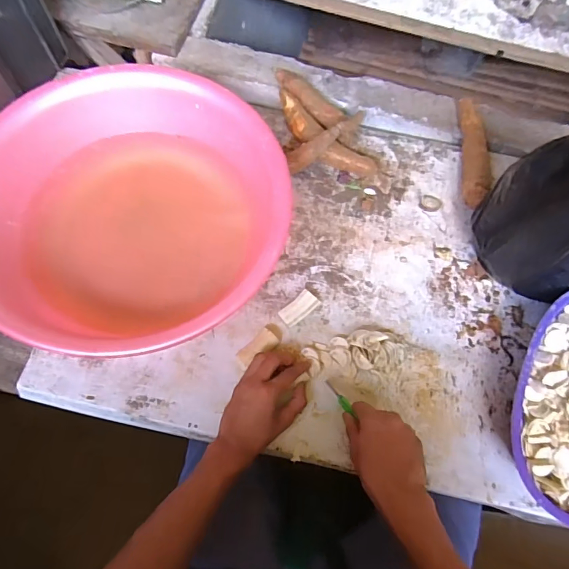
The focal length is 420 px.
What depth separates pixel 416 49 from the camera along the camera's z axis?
1.54 m

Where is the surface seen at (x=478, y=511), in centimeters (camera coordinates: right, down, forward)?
(27.8, 32.6, 55.0)

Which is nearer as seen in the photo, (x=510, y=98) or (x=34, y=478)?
(x=34, y=478)

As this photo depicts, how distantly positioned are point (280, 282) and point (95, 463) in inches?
38.13

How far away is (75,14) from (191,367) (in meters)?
0.68

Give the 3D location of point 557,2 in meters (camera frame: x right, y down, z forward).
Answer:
(0.491, -0.494, 0.832)

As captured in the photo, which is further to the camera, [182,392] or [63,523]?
[63,523]

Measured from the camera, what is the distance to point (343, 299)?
62.0 centimetres

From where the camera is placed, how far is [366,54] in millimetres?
1551

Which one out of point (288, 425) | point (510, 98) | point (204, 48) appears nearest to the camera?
point (288, 425)

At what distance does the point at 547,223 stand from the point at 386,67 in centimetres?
130.0

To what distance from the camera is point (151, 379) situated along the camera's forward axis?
1.844 feet

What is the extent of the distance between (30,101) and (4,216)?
16.2 centimetres

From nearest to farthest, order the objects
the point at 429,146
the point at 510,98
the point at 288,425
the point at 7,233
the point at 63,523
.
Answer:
1. the point at 288,425
2. the point at 7,233
3. the point at 429,146
4. the point at 63,523
5. the point at 510,98

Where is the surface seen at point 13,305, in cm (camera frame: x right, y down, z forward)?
(-34.0, 3.3, 53.6)

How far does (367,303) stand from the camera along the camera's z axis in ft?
2.02

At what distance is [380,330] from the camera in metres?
0.59

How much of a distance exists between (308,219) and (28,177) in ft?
1.35

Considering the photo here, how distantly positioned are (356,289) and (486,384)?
0.23 meters

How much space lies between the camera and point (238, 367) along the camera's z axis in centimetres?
56.3

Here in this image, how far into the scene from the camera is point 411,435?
0.44m

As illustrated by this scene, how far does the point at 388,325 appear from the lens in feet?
1.96

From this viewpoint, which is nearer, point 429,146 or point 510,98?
point 429,146
